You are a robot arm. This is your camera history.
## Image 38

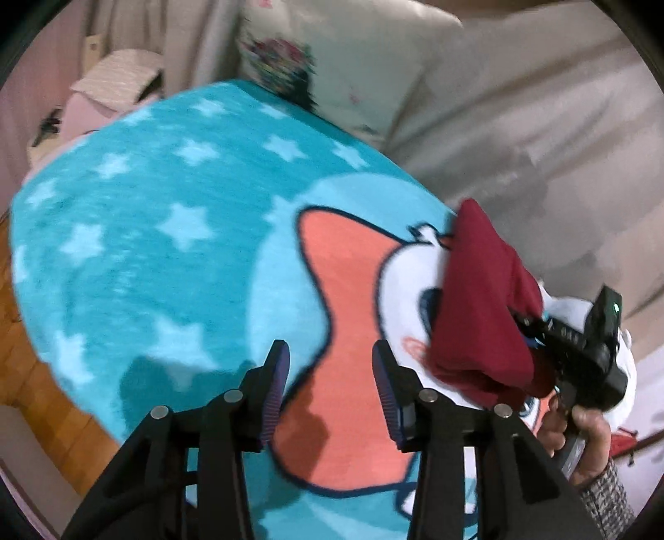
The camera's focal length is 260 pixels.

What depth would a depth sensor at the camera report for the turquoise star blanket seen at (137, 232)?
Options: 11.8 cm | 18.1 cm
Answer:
18.1 cm
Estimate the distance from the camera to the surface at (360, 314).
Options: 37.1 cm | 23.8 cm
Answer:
23.8 cm
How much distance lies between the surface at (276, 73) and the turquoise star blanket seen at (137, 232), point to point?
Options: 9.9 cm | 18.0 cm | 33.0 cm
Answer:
33.0 cm
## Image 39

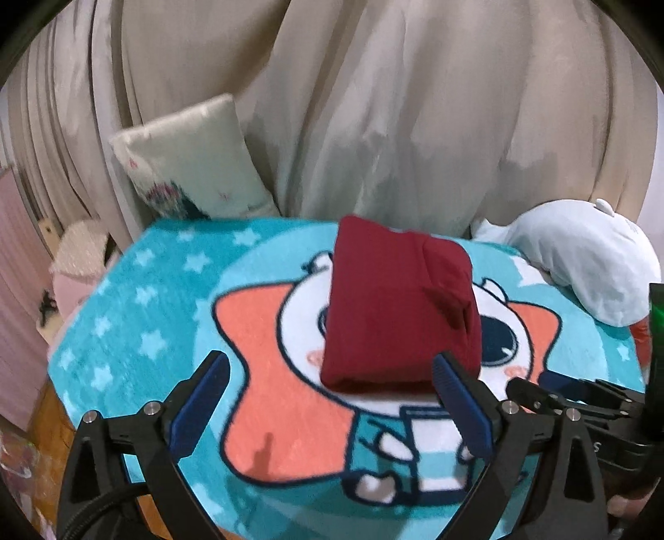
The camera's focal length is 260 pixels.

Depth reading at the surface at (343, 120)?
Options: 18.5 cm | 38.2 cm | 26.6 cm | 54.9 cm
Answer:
38.2 cm
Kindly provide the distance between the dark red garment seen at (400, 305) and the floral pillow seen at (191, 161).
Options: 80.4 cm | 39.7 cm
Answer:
39.7 cm
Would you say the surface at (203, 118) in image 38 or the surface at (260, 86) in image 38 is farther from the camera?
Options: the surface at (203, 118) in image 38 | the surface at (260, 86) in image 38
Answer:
the surface at (260, 86) in image 38
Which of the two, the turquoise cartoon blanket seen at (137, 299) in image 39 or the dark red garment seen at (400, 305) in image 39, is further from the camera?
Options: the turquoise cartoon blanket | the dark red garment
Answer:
the turquoise cartoon blanket
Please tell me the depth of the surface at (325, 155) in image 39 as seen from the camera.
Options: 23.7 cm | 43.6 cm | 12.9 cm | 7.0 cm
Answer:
43.6 cm
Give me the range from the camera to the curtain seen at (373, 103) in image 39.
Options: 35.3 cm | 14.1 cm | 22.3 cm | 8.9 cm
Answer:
35.3 cm
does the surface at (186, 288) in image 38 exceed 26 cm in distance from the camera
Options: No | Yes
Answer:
No
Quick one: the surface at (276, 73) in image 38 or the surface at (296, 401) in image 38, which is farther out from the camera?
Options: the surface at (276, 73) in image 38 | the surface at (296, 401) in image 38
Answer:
the surface at (276, 73) in image 38
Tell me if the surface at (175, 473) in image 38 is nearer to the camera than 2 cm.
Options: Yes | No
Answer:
No
